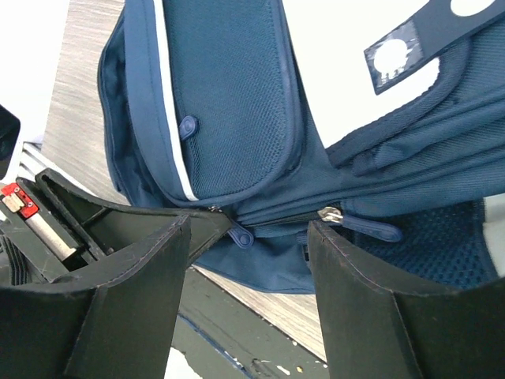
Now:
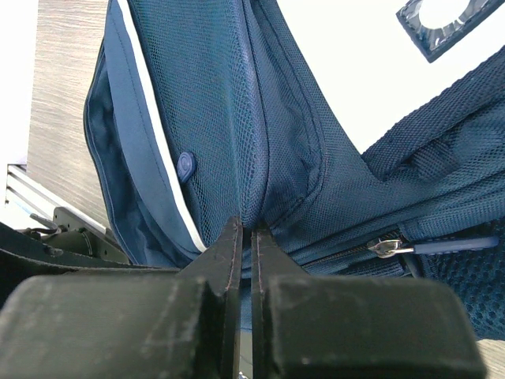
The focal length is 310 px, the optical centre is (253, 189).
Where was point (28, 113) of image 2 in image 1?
[49, 94]
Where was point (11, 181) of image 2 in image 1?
[25, 158]
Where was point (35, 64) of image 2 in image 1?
[62, 47]
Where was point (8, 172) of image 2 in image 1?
[23, 149]
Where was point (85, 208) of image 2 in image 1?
[96, 189]
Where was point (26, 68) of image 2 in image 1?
[52, 50]
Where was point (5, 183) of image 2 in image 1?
[19, 160]
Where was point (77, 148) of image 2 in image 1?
[95, 131]
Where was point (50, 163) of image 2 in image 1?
[65, 143]
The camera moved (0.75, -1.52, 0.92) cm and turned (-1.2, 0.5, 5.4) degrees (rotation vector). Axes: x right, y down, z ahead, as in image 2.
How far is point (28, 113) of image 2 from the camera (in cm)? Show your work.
Match in image 1: (49, 94)
Lens distortion: small
Corrected for the turn = (49, 94) rotated by (1.2, -0.5, -5.4) degrees = (35, 106)
Parallax in x = 35 - 28 = 7 px, too small to triangulate
Depth ≈ 54.5 cm
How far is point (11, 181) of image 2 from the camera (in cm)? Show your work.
Match in image 1: (25, 158)
Lens distortion: small
Corrected for the turn = (25, 158) rotated by (1.2, -0.5, -5.4) degrees = (18, 173)
Parallax in y = 173 - 181 = -8 px, too small to triangulate
Depth ≈ 59.2 cm
